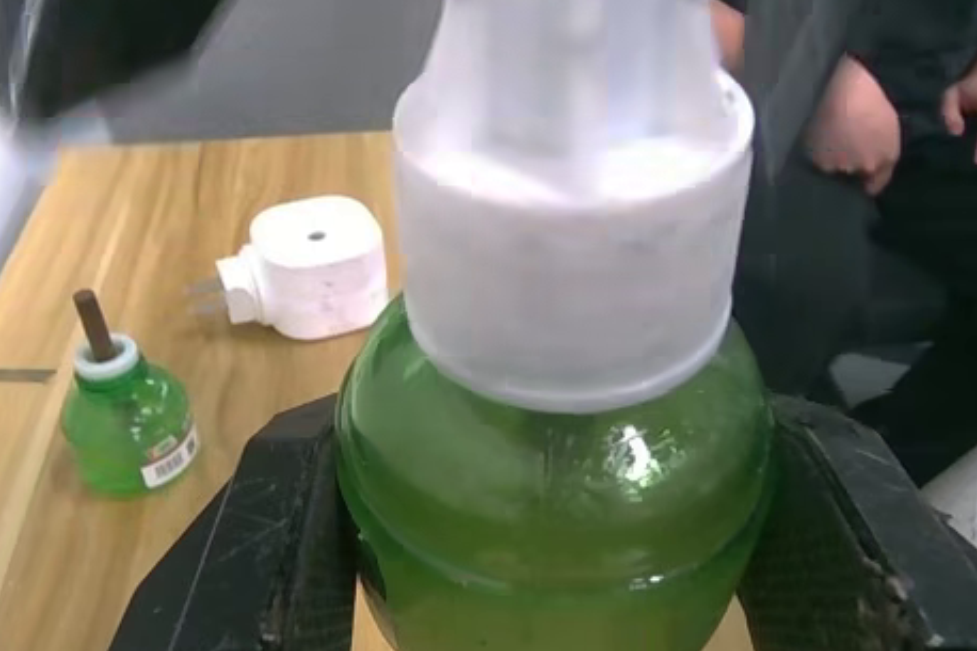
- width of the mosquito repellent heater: 7.1 centimeters.
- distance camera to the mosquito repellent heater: 36.0 centimeters.
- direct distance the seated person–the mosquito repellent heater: 85.7 centimeters.
